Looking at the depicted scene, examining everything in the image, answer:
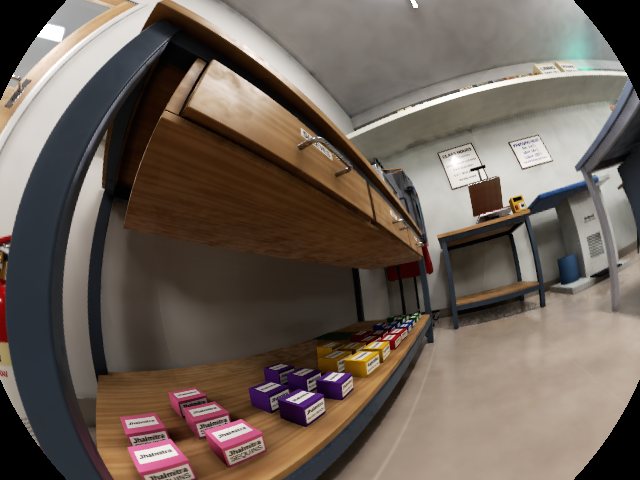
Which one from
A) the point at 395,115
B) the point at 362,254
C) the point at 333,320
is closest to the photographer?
the point at 362,254

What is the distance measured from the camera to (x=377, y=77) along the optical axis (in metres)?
2.197

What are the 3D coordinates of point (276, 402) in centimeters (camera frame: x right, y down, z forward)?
(-7.7, 28.8, 29.0)

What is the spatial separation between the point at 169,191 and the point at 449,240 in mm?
1718

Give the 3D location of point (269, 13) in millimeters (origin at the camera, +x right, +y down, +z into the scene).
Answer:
(-527, -2362, 1222)

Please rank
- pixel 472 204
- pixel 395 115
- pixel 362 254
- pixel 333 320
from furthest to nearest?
pixel 395 115, pixel 472 204, pixel 333 320, pixel 362 254

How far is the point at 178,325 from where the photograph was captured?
543 millimetres

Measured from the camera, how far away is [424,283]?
4.062 feet

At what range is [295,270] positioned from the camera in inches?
43.51

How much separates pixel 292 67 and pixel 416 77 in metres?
1.755

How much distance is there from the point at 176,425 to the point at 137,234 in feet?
1.861

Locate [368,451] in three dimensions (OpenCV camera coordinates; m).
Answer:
(0.115, 0.501, 0.308)

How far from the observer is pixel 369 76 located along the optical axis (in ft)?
7.177

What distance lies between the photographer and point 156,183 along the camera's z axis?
0.217 m

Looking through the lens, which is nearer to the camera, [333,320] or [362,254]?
[362,254]

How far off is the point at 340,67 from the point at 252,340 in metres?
2.966

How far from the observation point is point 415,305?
6.820 feet

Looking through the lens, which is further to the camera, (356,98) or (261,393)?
(356,98)

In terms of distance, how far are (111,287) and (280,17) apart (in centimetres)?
265.8

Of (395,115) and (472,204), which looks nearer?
(472,204)

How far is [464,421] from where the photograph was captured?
30.6 cm

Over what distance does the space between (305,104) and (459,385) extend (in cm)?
94.1

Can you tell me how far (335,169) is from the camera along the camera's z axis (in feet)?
1.209
